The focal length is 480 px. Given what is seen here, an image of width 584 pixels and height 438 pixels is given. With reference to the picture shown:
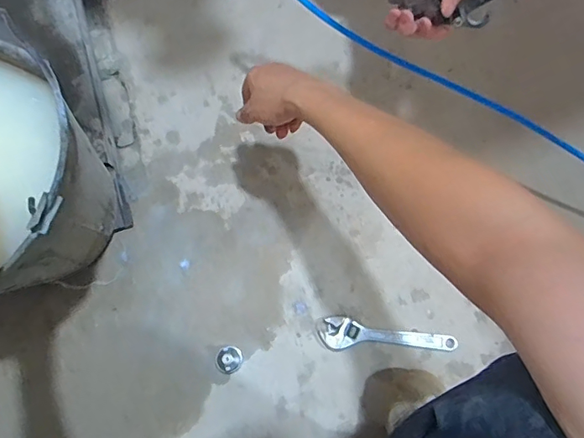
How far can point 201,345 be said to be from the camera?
0.709m

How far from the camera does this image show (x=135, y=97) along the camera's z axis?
806 mm

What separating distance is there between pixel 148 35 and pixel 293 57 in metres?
0.252

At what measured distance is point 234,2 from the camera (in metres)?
0.846

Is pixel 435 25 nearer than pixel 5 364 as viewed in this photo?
Yes

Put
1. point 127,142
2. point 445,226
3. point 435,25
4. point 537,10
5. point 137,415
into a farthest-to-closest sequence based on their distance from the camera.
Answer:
point 537,10
point 127,142
point 137,415
point 435,25
point 445,226

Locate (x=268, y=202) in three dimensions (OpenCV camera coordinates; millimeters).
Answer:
(-37, -26, 758)

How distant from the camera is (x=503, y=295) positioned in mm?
294

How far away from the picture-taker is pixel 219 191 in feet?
2.516

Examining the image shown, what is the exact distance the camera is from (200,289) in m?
0.729

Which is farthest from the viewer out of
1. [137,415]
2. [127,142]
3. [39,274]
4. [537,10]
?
[537,10]

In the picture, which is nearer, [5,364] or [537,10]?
[5,364]

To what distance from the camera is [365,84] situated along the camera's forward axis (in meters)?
0.806

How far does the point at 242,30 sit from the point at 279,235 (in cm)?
36.8

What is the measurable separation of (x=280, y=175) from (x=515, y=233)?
495mm

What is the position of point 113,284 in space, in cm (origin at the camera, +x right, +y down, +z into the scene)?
(-27.0, 10.0, 73.3)

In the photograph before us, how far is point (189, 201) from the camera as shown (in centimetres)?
76.6

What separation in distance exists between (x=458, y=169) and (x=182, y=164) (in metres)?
0.529

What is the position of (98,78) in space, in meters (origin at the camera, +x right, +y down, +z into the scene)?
(-0.321, -0.233, 0.803)

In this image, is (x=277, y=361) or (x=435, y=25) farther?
(x=277, y=361)

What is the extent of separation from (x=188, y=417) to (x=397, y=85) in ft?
1.986

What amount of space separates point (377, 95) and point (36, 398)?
0.698m

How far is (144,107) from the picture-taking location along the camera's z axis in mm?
802
